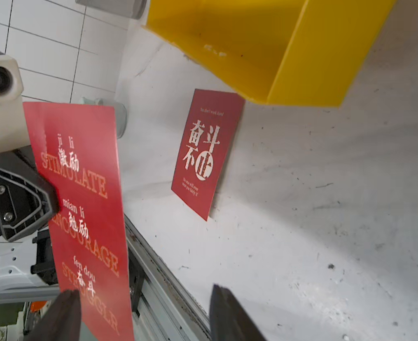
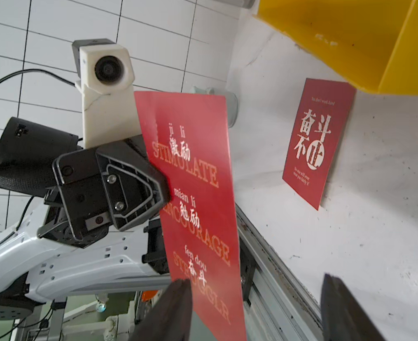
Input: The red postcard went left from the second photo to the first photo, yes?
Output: yes
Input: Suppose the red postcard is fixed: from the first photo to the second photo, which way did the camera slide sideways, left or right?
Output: left
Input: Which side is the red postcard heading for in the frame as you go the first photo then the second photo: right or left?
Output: right
